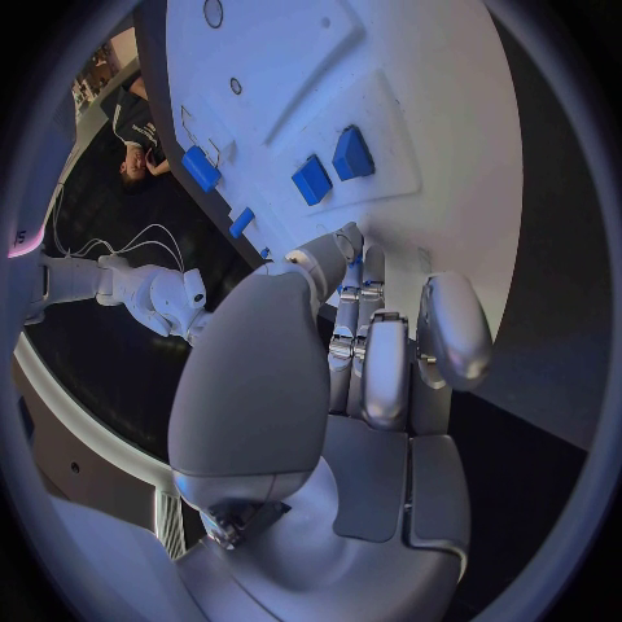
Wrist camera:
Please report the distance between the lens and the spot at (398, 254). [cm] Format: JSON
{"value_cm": 12.4}
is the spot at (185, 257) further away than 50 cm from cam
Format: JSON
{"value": true}
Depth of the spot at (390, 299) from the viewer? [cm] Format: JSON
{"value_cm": 17.6}
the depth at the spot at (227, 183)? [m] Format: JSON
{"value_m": 0.229}
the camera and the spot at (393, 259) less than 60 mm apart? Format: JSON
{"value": false}
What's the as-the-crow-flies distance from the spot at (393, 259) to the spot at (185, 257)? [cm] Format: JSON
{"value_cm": 107.2}
